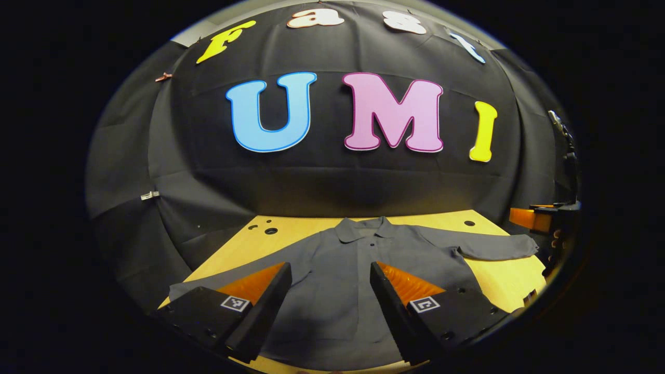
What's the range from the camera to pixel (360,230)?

21.5 inches

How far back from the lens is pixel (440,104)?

16.8 inches

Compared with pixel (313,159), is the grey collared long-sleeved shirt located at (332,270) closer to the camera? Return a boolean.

True

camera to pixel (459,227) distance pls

19.5 inches

